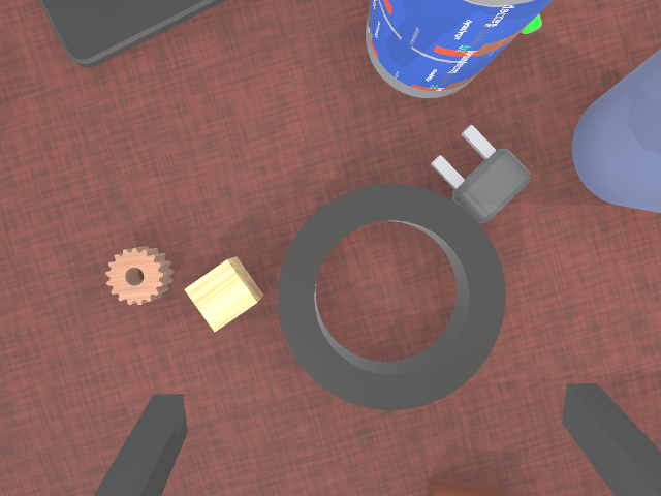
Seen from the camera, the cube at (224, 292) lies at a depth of 24 centimetres.
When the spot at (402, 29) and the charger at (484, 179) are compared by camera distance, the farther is the charger at (484, 179).
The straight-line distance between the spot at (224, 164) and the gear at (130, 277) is 8 centimetres.
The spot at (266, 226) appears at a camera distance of 27 centimetres.
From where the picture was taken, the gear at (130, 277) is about 26 centimetres away.
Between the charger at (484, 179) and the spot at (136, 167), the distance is 18 centimetres.
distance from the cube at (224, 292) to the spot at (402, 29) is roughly 14 centimetres
